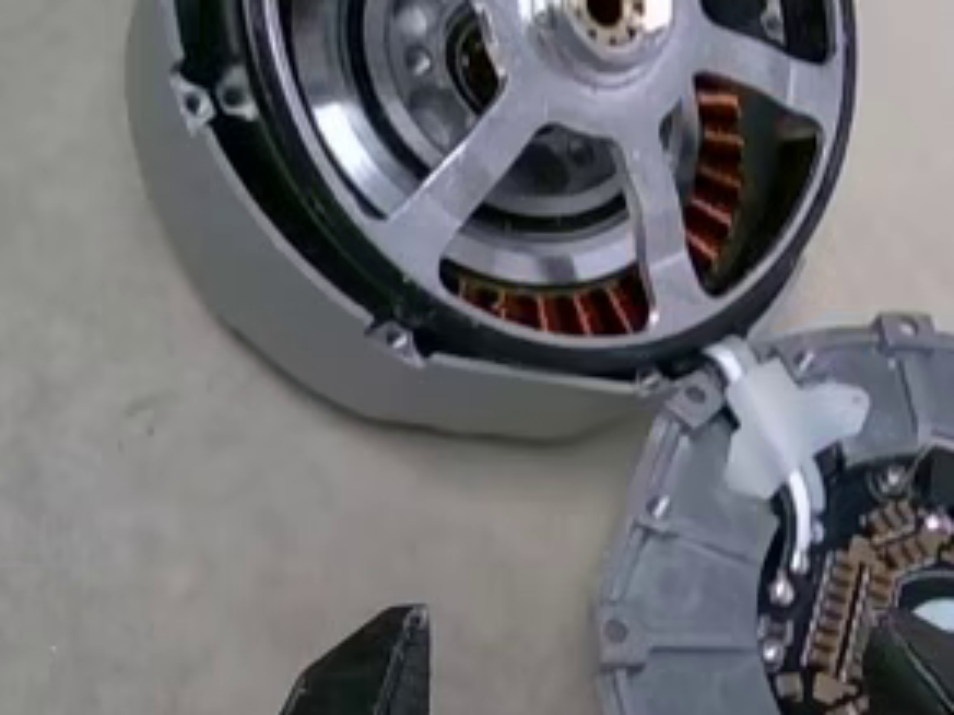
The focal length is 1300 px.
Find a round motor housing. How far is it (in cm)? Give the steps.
Position in the image: (496, 60)
Edge pixels: (139, 4), (846, 105)
Size in pixels = sqrt((846 - 139)^2 + (105 - 4)^2) = 714 px
Actual size: about 8.5 cm
Distance = focal length * actual size / size in pixels = 1300 * 8.5 / 714 = 15.5 cm
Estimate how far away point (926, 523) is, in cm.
14.9
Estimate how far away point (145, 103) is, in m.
0.149
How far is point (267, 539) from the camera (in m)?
0.153
